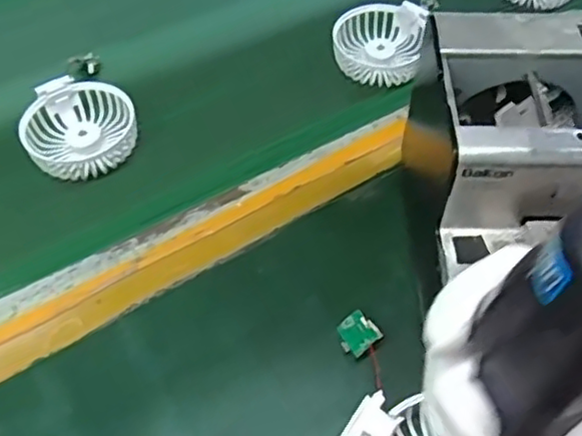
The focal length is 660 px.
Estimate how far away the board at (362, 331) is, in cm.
43.6
